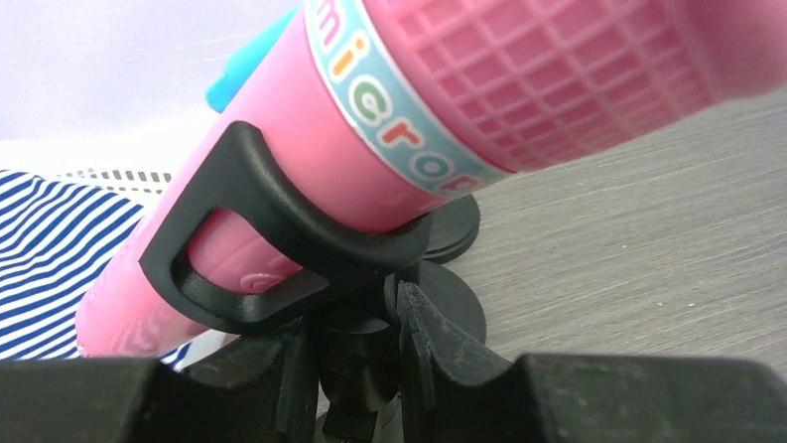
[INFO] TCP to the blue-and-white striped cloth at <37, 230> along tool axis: 120 millimeters
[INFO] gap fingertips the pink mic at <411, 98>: 102 millimeters
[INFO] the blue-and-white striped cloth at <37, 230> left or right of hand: left
